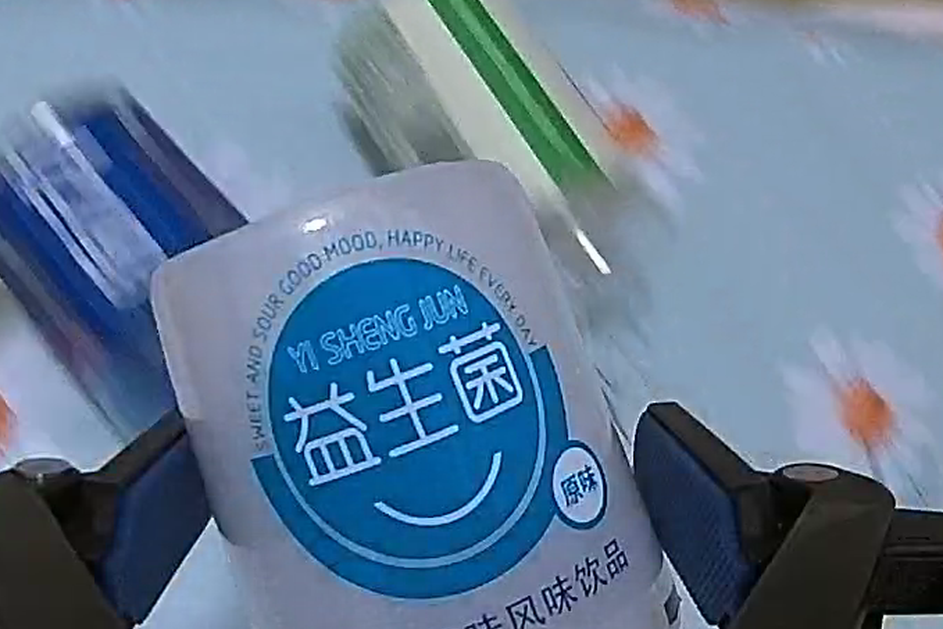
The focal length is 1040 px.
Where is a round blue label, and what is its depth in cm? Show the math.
Position in the image: (415, 435)
Edge pixels: (386, 593), (440, 267)
Size in the image = √((440 - 386)² + (593 - 267)²) = 330 px
True size ≈ 4.0 cm
Distance from the camera = focal length · true size / size in the image = 1040 · 4.0 / 330 = 12.6 cm
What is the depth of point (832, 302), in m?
0.351
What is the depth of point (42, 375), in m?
0.290
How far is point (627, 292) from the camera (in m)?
0.338
